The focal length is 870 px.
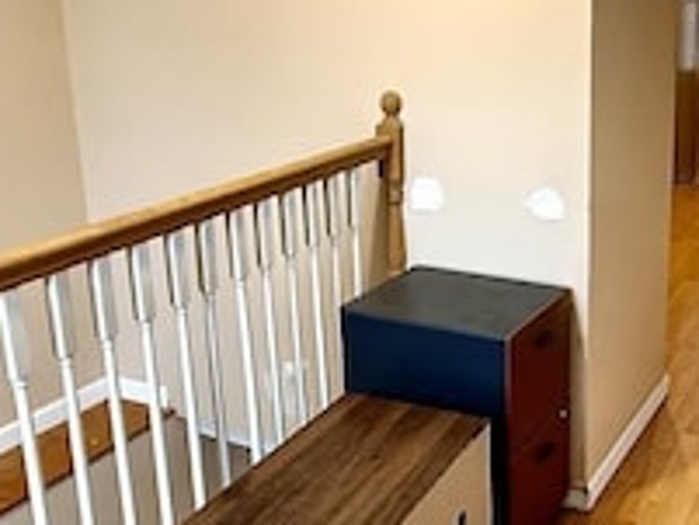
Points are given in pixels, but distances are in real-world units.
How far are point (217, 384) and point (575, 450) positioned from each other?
111 centimetres

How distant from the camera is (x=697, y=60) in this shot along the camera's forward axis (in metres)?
5.95

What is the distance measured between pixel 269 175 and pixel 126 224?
47 cm

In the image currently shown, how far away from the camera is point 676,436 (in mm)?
2965

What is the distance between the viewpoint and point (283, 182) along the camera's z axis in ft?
7.31

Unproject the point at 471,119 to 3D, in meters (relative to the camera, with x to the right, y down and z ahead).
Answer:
(0.37, -0.42, 2.46)

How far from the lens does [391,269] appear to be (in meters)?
2.69

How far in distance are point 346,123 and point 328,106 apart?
3.2 inches

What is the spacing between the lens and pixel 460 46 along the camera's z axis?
2409mm

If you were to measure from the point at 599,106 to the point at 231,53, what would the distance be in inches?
48.5

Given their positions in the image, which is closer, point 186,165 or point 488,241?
point 488,241

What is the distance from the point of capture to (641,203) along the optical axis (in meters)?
2.76

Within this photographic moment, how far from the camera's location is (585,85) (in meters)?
2.23

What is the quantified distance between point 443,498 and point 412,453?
0.41ft

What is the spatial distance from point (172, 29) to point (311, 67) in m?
0.57

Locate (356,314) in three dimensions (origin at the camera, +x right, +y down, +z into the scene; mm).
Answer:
(45, 127, 2370)

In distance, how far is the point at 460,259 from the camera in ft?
8.57

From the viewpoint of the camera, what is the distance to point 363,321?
2358mm

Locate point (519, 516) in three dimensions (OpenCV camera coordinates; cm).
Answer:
(48, 67, 236)

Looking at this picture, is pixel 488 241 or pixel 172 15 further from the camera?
pixel 172 15
